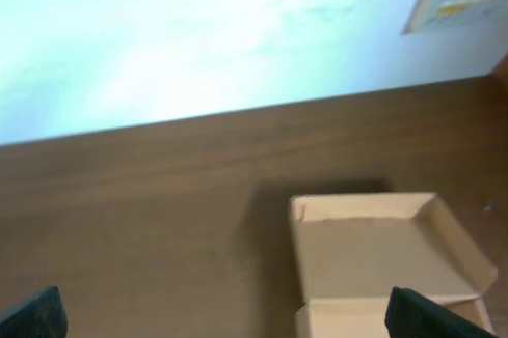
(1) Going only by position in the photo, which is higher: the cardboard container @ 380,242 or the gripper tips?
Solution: In the photo, the cardboard container @ 380,242 appears higher than the gripper tips.
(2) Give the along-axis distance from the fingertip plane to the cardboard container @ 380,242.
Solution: That'd be 0.332 m.
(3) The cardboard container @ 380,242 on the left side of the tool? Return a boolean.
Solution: false
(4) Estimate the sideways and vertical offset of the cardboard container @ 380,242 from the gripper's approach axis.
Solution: It's 0.216 m right and 0.210 m down.
